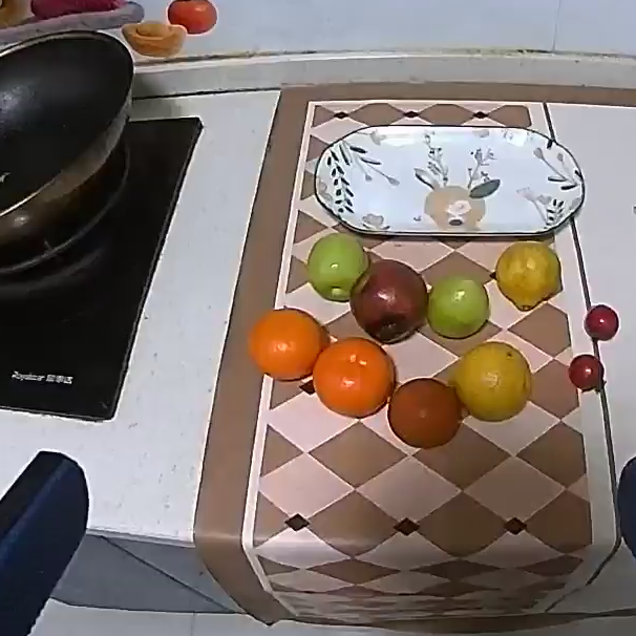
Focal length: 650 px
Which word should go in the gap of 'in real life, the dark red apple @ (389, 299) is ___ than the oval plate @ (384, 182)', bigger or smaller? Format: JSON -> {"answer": "smaller"}
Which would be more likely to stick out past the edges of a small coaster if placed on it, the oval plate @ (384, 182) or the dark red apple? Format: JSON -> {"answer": "the oval plate"}
